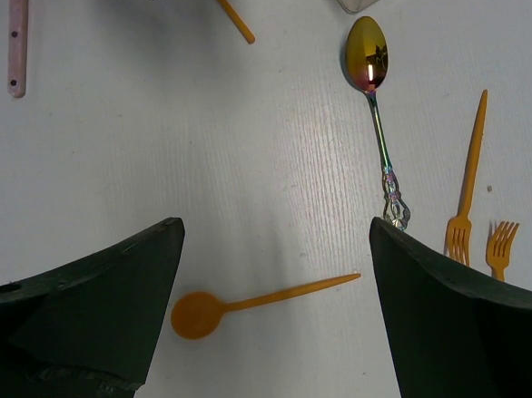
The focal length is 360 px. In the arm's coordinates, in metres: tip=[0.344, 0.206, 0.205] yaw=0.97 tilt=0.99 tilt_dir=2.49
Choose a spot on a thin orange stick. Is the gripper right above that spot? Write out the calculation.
Thin orange stick: at (227, 6)
Spot straight below the gripper: (269, 225)
Offset right in the image ≈ -0.044 m
Offset up in the image ≈ 0.213 m
Image right, in the arm's axes = (cos(yaw), sin(yaw)) = (cos(0.97), sin(0.97)) = (0.565, 0.825)
Image up, in the arm's axes = (-sin(yaw), cos(yaw)) = (-0.825, 0.565)
Move = offset right × image right + offset up × image up = -0.044 × (0.565, 0.825) + 0.213 × (-0.825, 0.565) = (-0.201, 0.084) m
Target = tip + move = (0.344, 0.206) + (-0.201, 0.084) = (0.143, 0.290) m
Distance to move = √((-0.201)² + 0.084²) = 0.218 m
Lined up (within 0.02 m)? 0.218 ≥ 0.02, so no
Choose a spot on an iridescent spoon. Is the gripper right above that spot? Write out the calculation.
Iridescent spoon: at (366, 47)
Spot straight below the gripper: (269, 225)
Offset right in the image ≈ 0.087 m
Offset up in the image ≈ 0.165 m
Image right, in the arm's axes = (cos(yaw), sin(yaw)) = (cos(0.97), sin(0.97)) = (0.565, 0.825)
Image up, in the arm's axes = (-sin(yaw), cos(yaw)) = (-0.825, 0.565)
Move = offset right × image right + offset up × image up = 0.087 × (0.565, 0.825) + 0.165 × (-0.825, 0.565) = (-0.087, 0.165) m
Target = tip + move = (0.344, 0.206) + (-0.087, 0.165) = (0.257, 0.371) m
Distance to move = √((-0.087)² + 0.165²) = 0.187 m
Lined up (within 0.02 m)? 0.187 ≥ 0.02, so no
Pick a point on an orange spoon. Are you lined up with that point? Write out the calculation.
Orange spoon: at (198, 312)
Spot straight below the gripper: (269, 225)
Offset right in the image ≈ -0.064 m
Offset up in the image ≈ -0.079 m
Image right, in the arm's axes = (cos(yaw), sin(yaw)) = (cos(0.97), sin(0.97)) = (0.565, 0.825)
Image up, in the arm's axes = (-sin(yaw), cos(yaw)) = (-0.825, 0.565)
Move = offset right × image right + offset up × image up = -0.064 × (0.565, 0.825) + (-0.079) × (-0.825, 0.565) = (0.029, -0.097) m
Target = tip + move = (0.344, 0.206) + (0.029, -0.097) = (0.373, 0.109) m
Distance to move = √(0.029² + (-0.097)²) = 0.101 m
Lined up (within 0.02 m)? 0.101 ≥ 0.02, so no
